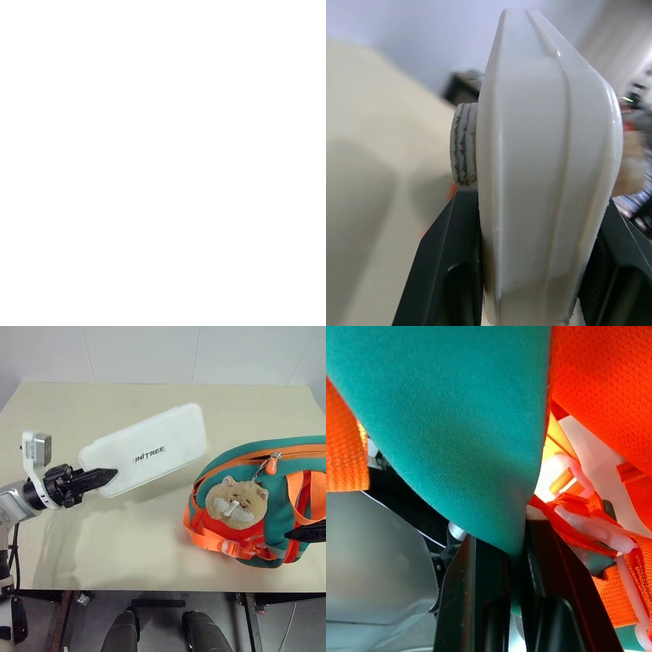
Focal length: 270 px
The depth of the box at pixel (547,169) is 5.5 centimetres.
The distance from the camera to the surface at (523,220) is 5.6 centimetres.
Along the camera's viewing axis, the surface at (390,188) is 30.1 centimetres out.
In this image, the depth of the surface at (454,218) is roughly 6.6 centimetres.
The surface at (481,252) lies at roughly 6.3 centimetres from the camera.
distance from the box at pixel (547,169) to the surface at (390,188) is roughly 27.6 centimetres
